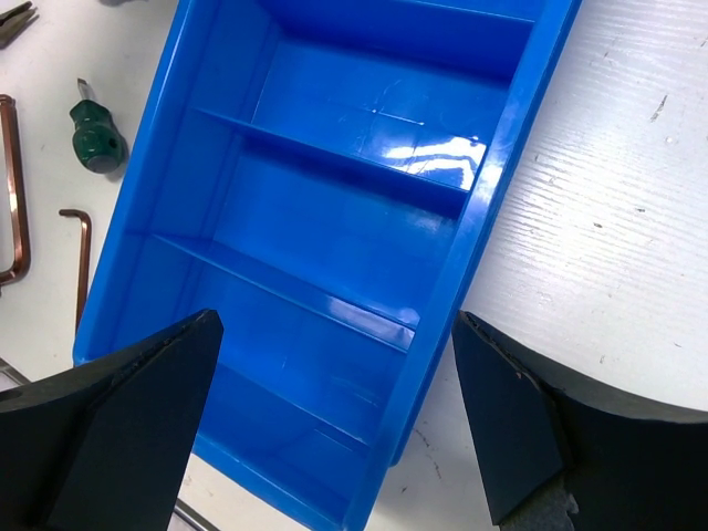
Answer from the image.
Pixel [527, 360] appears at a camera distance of 9.9 centimeters.
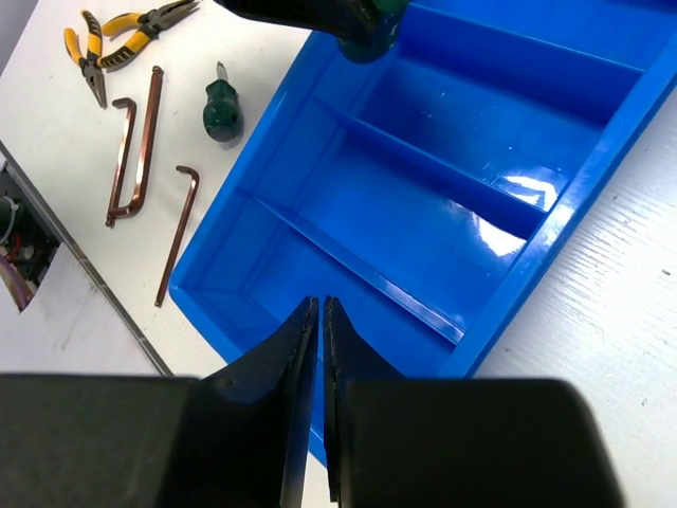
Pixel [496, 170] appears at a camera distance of 28.2 centimeters.
